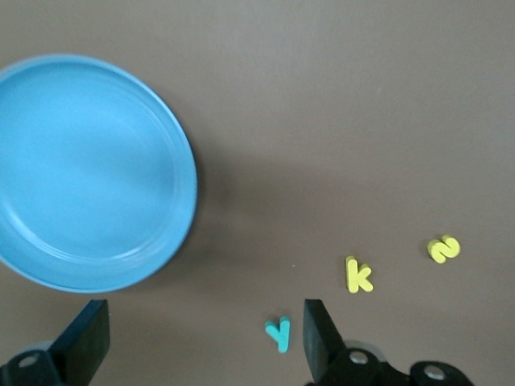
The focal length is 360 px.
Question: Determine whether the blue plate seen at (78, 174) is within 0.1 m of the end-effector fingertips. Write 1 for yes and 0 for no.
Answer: 0

